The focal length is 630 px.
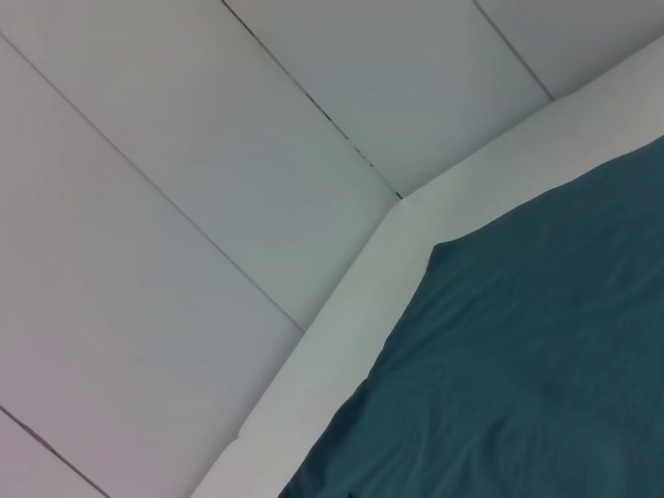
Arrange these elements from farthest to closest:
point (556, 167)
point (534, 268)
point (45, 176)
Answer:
point (45, 176) > point (556, 167) > point (534, 268)

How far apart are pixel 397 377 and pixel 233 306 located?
0.444 metres

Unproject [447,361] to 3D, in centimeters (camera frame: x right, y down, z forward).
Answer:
(10.3, 10.3, 59.0)

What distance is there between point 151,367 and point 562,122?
2.237 ft

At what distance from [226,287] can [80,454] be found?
322mm

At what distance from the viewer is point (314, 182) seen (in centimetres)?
119.5

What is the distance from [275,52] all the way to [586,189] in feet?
2.449

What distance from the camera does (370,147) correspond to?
4.114ft

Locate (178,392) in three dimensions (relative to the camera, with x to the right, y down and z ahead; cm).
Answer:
(-23.4, 20.8, 93.1)

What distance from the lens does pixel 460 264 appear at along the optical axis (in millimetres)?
751

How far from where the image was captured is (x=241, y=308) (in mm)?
1028

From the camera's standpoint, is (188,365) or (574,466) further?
(188,365)

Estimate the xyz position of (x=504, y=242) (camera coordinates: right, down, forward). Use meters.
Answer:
(0.186, -0.010, 0.702)

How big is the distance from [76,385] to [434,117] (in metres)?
0.727

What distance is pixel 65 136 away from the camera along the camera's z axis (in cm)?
94.0

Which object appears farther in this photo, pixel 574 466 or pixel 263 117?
pixel 263 117

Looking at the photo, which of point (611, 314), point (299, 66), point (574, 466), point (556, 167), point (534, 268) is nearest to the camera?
point (574, 466)

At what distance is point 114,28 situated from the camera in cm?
102.8

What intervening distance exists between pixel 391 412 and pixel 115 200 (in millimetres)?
578

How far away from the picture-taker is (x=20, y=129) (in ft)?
2.961

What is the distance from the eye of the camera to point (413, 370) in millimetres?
627

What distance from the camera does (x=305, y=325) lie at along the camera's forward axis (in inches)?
42.84
